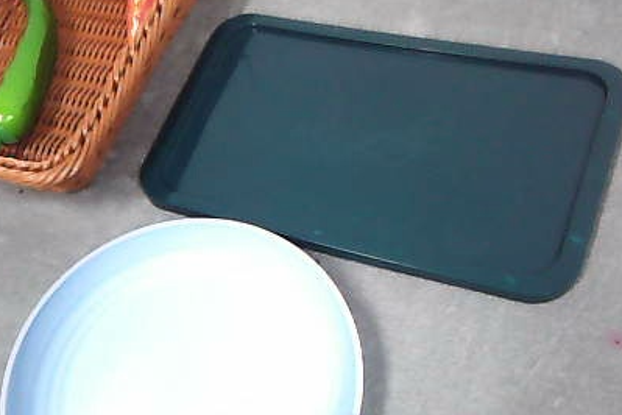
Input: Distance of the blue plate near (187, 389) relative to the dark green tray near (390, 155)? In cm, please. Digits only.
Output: 18.4
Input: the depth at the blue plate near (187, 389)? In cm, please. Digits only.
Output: 39.0
